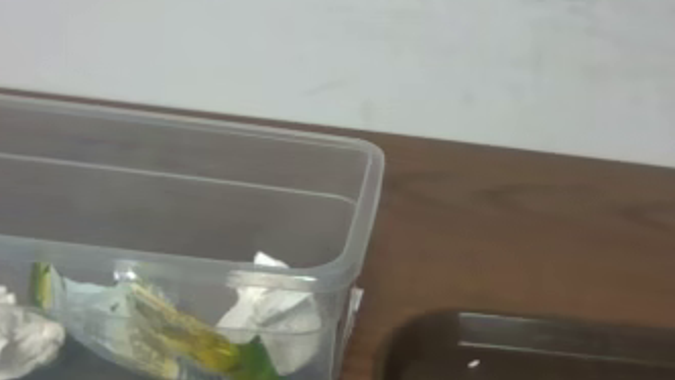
**Question:** I'd like the distance from the camera to the surface at (362, 291).
**Answer:** 402 mm from the camera.

**Question:** I'd like the distance from the camera to the surface at (413, 139).
**Answer:** 617 mm from the camera.

**Question:** I'd like the distance from the camera to the surface at (194, 192).
**Answer:** 388 mm from the camera.

**Question:** I'd like the distance from the camera to the surface at (106, 232).
**Answer:** 407 mm from the camera.

**Question:** I'd like the distance from the camera to the surface at (228, 198).
**Answer:** 385 mm from the camera.

**Question:** I'd like the distance from the camera to the surface at (135, 51).
**Answer:** 631 mm from the camera.

**Question:** Would you say the surface at (102, 212) lies more than 300 mm from where the camera is? True or false?
**Answer:** true

